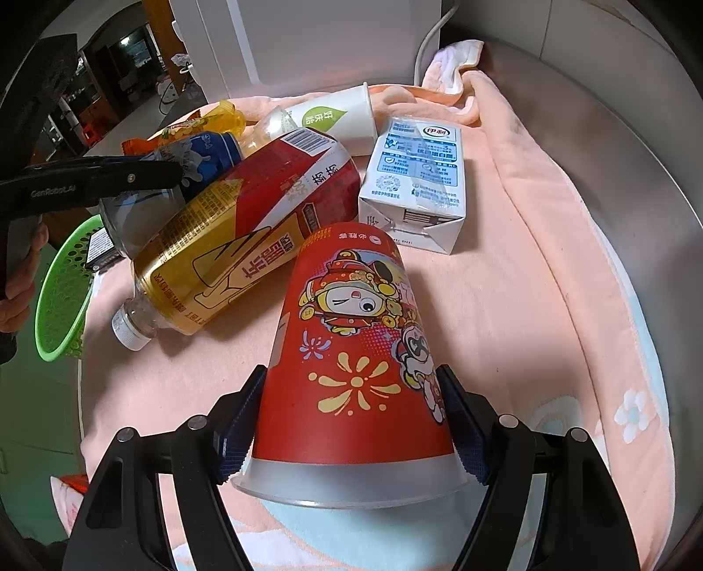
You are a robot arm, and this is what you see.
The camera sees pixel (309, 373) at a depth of 8 centimeters.
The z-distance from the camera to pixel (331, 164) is 14 centimeters.
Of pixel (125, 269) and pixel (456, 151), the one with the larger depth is pixel (125, 269).
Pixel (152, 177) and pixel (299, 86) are 23 centimeters apart.
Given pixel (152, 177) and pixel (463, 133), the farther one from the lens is pixel (463, 133).
